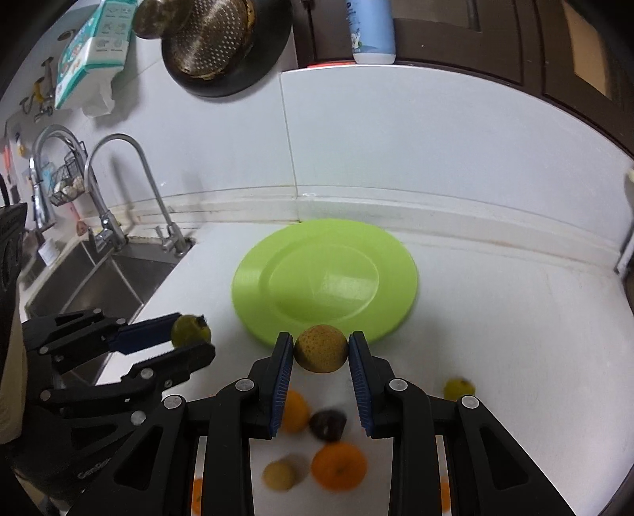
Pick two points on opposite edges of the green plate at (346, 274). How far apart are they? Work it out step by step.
Actual size ≈ 21.8 cm
Opposite edges: (232, 284), (417, 278)
Size in the image = √((417 − 232)² + (284 − 278)²) = 185 px
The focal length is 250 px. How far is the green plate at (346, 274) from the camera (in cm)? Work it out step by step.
Depth = focal length × actual size / size in the image = 250 × 21.8 / 185 = 29.5 cm
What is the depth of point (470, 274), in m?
0.281
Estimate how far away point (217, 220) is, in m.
0.450
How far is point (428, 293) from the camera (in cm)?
26.8
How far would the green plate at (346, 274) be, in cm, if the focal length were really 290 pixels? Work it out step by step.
Depth = focal length × actual size / size in the image = 290 × 21.8 / 185 = 34.2 cm
